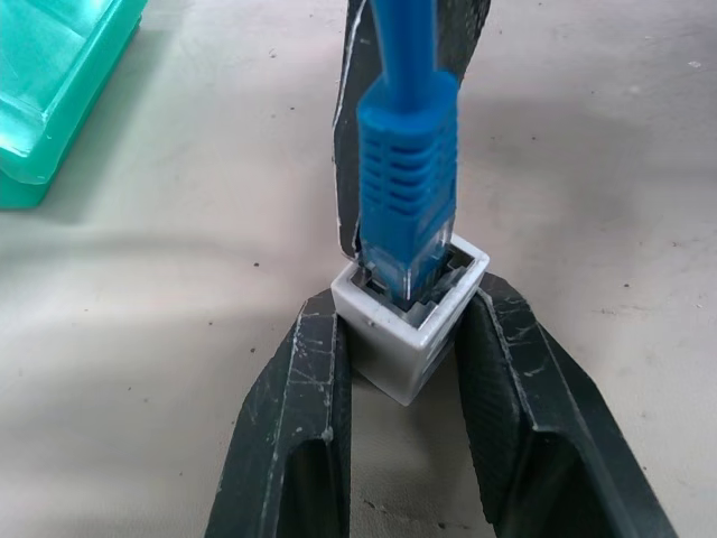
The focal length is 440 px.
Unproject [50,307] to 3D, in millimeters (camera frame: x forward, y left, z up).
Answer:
(108, 77, -9)

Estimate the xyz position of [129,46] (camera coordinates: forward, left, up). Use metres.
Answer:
(0.166, 0.087, 0.085)

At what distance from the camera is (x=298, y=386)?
6.4 centimetres

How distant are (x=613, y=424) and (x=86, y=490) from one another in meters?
0.095

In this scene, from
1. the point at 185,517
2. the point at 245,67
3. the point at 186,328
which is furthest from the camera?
the point at 245,67

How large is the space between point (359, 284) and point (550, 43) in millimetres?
118

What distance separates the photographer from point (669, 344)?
0.301 feet

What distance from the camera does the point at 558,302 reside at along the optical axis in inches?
3.86

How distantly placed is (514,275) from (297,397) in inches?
2.42

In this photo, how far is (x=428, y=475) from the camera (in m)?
0.083

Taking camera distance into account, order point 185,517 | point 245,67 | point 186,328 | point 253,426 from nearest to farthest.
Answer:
1. point 253,426
2. point 185,517
3. point 186,328
4. point 245,67

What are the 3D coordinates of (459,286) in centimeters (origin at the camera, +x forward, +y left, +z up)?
(7.5, -1.7, -0.3)

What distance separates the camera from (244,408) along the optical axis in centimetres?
6.3

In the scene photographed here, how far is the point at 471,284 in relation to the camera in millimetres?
75

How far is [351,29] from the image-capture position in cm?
5.8

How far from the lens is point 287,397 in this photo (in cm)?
6.3

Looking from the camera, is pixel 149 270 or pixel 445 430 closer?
pixel 445 430

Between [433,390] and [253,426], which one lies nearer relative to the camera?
[253,426]

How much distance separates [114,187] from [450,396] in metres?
0.109

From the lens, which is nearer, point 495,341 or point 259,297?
point 495,341

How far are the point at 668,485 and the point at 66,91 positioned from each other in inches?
6.42

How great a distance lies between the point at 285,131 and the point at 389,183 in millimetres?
87

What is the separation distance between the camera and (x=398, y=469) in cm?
8.4
